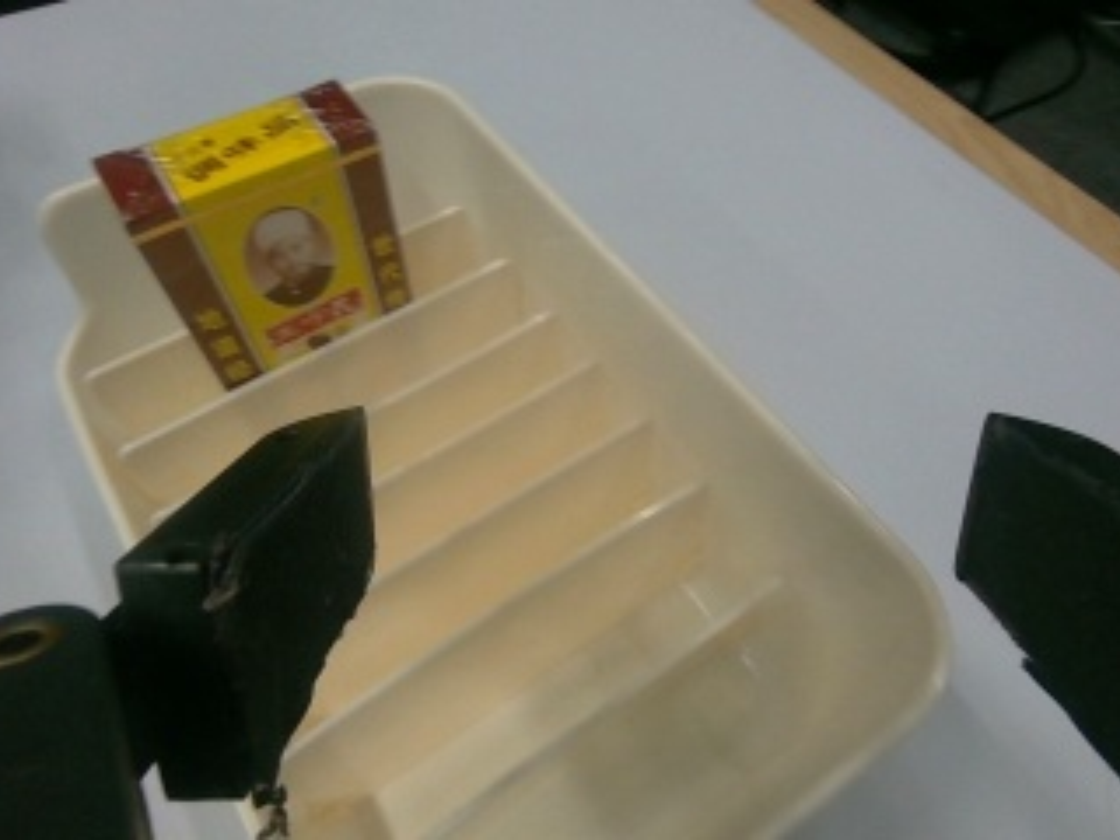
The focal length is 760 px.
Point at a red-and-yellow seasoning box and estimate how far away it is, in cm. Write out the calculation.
Position in the image: (250, 197)
Endpoints: (159, 276), (383, 167)
Apparent span = √((383 − 159)² + (276 − 167)²) = 249 px
Real span ≈ 5.7 cm
Distance from the camera = focal length × real span / apparent span = 760 × 5.7 / 249 = 17.4 cm
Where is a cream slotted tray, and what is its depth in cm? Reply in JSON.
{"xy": [537, 701], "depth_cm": 22.6}
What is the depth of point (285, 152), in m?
0.17
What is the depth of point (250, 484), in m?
0.07
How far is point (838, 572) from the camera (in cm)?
17.7
